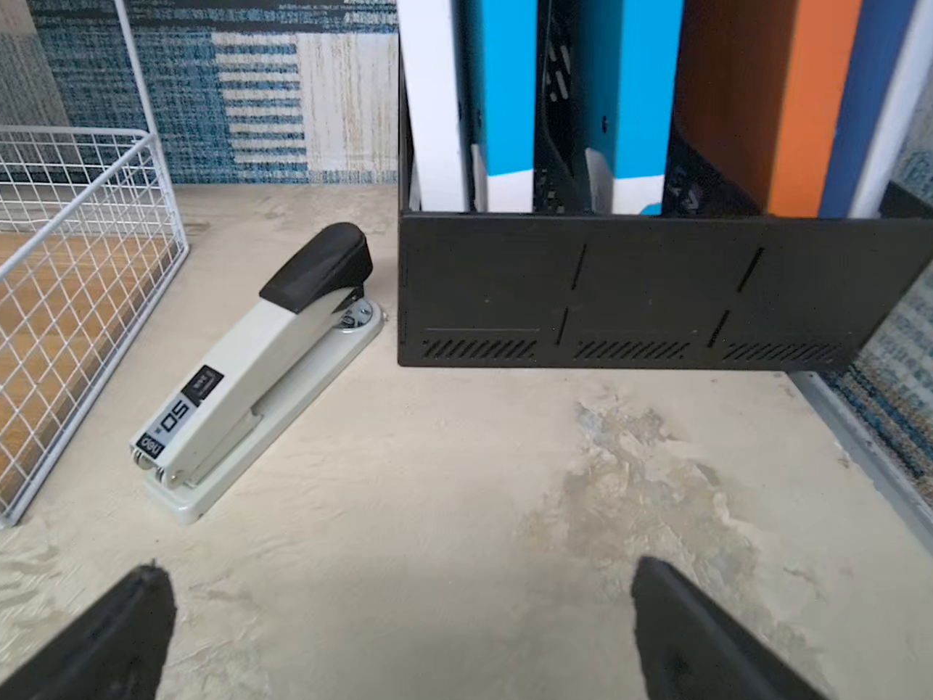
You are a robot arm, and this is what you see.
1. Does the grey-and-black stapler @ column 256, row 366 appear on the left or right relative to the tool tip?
left
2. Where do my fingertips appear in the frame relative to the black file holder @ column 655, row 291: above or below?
below
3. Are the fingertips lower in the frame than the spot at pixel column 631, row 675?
no
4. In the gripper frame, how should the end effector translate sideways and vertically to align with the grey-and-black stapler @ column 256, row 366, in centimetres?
6.7cm to the left; 3.1cm down
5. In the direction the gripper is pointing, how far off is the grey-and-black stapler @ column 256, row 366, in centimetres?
~12.6cm
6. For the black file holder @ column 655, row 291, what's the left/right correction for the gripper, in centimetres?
12.8cm to the right
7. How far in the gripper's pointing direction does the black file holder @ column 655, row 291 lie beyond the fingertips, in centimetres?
~16.6cm
